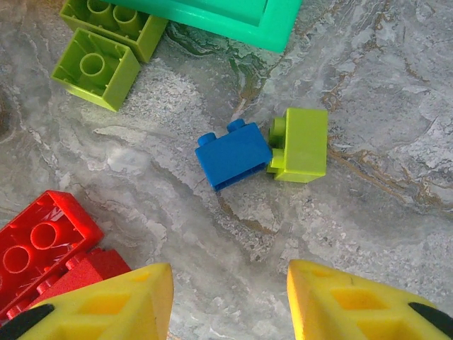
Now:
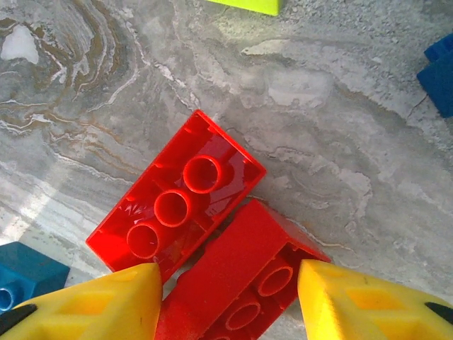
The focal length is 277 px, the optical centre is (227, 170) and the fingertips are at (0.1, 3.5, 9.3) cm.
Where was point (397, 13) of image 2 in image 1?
[194, 121]
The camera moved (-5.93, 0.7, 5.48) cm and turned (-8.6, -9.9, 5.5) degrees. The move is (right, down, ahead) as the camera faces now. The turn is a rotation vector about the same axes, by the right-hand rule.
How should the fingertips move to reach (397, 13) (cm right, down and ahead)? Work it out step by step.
Match in image 1: (194, 121)
Lens distortion: small
Corrected for the turn = (194, 121) rotated by (8.6, 9.9, -5.5) degrees = (235, 78)
Disparity in x = 235 - 397 = -162 px
Pixels from centre = 235 - 227 = 8 px
Depth = (focal length × move right - pixels from centre × move ahead) / disparity = (277 × (-5.93) - 8 × 5.48) / (-162) = (-1642.61 - 43.84) / (-162) = -1686.45 / (-162) = 10.4 cm
Right of the camera ≈ 6.5 cm
Down from the camera ≈ -6.0 cm
From the fingertips = (right, down, depth) - fingertips = (6.5, -6.0, 10.4) - (0.1, 3.5, 9.3) = (6.4, -9.5, 1.1) cm
Between the fingers? no
